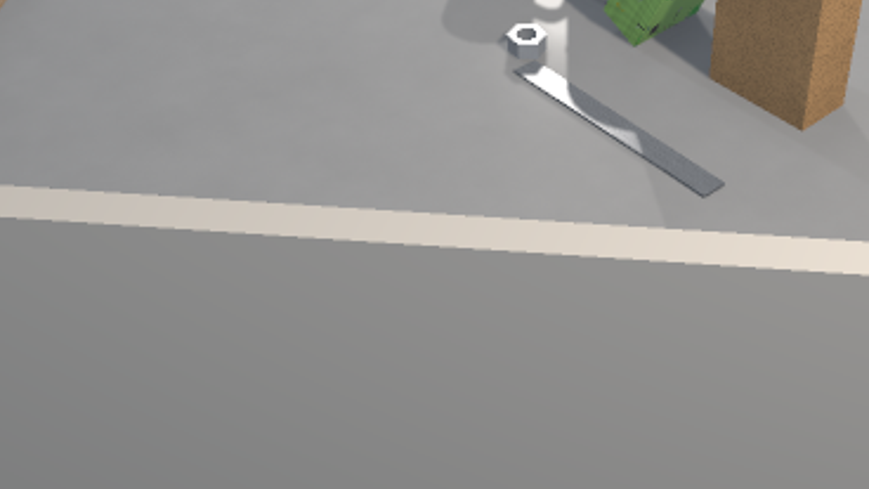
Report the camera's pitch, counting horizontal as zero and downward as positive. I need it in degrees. 42
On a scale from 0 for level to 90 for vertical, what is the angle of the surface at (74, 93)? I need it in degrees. 0
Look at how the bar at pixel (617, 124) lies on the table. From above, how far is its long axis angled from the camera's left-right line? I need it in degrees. 52
